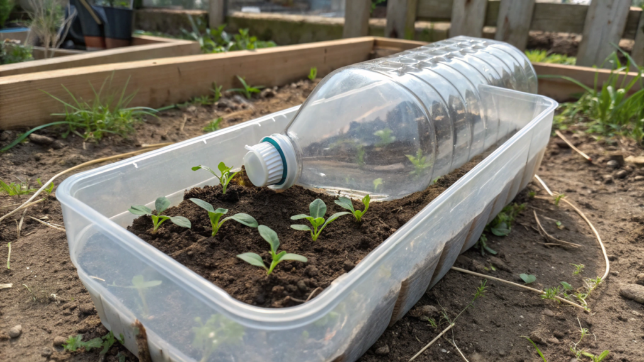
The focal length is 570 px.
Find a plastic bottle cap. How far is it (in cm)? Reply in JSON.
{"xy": [263, 164], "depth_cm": 42.4}
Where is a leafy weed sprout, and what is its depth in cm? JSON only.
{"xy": [102, 112], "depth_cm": 64.6}
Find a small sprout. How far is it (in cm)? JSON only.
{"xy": [273, 252], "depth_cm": 36.2}
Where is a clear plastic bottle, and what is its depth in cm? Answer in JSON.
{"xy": [394, 121], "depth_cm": 47.0}
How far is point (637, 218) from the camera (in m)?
0.564
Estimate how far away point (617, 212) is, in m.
0.585
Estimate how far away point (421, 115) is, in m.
0.487
